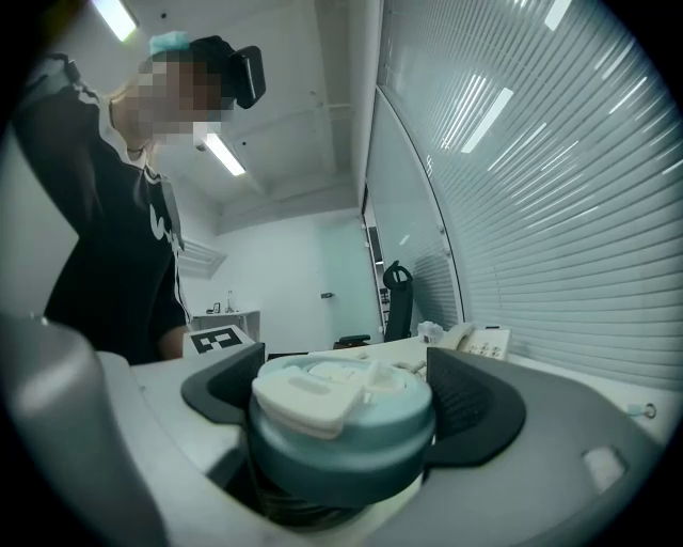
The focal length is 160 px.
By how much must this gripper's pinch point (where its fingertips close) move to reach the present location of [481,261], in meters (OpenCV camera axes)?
(0.455, -0.090, 0.324)

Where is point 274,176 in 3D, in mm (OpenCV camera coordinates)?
(-1406, -1936, 2828)

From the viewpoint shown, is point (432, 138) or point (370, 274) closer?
point (432, 138)

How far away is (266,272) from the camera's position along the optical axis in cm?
272.6

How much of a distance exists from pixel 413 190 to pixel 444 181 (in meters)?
0.280

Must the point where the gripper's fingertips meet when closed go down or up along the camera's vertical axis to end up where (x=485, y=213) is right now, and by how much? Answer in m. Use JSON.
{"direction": "up", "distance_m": 0.233}

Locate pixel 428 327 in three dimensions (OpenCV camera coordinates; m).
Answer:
(0.310, 0.203, 0.538)

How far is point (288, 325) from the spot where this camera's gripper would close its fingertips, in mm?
2770

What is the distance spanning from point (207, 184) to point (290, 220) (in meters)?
1.889

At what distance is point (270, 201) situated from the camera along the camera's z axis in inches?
116.19

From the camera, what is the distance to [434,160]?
549 mm

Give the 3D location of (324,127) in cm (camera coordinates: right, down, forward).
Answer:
(-28.5, -212.5, 188.3)

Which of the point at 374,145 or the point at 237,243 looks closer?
the point at 374,145

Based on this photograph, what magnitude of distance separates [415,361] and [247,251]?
3249mm

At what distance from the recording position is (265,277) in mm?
2715

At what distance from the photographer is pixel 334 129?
205.3cm

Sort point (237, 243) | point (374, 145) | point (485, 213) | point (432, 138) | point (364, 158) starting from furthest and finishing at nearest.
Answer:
1. point (237, 243)
2. point (364, 158)
3. point (374, 145)
4. point (432, 138)
5. point (485, 213)

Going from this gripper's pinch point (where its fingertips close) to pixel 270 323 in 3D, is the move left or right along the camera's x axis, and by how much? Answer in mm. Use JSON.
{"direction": "left", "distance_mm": 1282}

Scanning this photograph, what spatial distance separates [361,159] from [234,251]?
2815 millimetres

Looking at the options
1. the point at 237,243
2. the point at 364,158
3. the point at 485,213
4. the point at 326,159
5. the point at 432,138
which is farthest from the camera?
the point at 237,243

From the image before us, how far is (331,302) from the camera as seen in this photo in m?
2.576

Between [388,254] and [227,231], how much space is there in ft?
10.813

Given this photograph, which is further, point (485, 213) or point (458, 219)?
point (458, 219)

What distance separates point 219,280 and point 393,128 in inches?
142.09

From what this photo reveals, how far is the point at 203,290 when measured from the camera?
8.522 feet

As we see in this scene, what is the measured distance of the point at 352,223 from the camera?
2.743m

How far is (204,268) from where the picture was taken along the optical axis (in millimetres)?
2656
